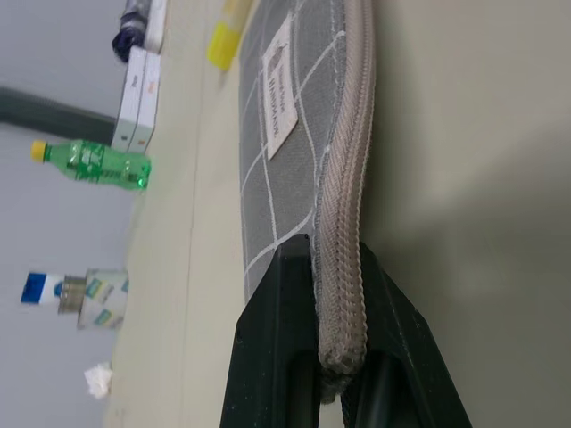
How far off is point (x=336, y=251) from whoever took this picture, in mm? ~69 mm
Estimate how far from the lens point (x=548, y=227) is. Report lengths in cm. ~7.2 cm
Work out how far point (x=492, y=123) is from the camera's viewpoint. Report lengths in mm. ~85 mm
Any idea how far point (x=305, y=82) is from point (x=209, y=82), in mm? ~240 mm
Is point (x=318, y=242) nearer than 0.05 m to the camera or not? nope
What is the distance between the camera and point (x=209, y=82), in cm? ~33.9 cm
